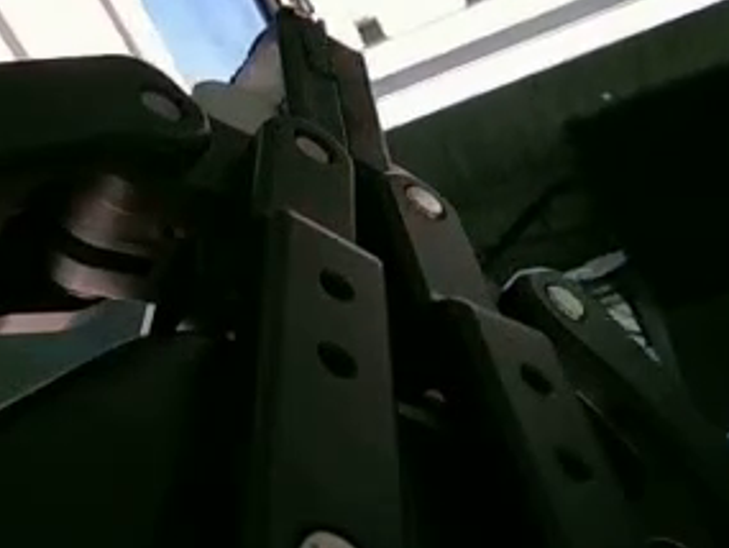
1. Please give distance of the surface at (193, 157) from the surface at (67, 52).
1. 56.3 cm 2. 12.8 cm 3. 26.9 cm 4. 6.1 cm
3
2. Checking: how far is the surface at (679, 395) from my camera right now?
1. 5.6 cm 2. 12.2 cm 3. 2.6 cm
2
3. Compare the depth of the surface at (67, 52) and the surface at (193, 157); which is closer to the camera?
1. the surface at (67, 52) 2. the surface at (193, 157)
2
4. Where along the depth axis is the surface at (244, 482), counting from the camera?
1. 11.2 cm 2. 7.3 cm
2
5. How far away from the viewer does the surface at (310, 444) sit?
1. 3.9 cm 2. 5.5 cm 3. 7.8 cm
3
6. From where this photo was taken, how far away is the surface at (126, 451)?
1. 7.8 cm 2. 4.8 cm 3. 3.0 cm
1
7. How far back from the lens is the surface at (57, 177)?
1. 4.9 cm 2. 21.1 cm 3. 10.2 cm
3
